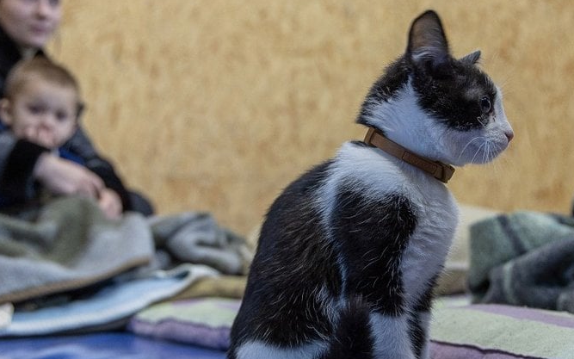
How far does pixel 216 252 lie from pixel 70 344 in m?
0.57

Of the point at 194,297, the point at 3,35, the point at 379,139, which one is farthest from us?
the point at 3,35

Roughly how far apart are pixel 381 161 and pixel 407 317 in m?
0.16

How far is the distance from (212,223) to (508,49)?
146 centimetres

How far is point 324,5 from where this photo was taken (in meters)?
2.92

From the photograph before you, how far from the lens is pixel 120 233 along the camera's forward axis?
1.88 meters

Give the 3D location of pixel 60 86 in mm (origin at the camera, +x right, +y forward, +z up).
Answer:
(-556, 2034, 228)

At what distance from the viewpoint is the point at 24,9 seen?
2196 millimetres

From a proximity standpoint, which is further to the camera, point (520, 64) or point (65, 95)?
point (520, 64)

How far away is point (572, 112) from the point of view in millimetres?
3120

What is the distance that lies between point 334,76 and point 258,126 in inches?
12.7

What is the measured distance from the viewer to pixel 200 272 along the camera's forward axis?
1.93m

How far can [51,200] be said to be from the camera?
1951 mm

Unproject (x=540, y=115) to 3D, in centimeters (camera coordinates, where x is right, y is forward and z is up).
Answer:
(93, 309, 23)

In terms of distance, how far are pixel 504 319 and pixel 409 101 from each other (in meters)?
0.42

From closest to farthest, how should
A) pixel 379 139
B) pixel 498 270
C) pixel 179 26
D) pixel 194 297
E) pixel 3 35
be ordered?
pixel 379 139
pixel 498 270
pixel 194 297
pixel 3 35
pixel 179 26

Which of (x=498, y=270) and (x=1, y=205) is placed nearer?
(x=498, y=270)

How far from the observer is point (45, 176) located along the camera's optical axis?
192 cm

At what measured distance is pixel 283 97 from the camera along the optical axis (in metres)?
2.88

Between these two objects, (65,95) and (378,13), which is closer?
(65,95)

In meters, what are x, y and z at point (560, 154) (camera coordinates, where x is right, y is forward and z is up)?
(1.00, 3.11, 0.09)

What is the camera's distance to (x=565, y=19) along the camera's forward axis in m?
3.11

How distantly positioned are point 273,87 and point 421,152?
6.73 feet
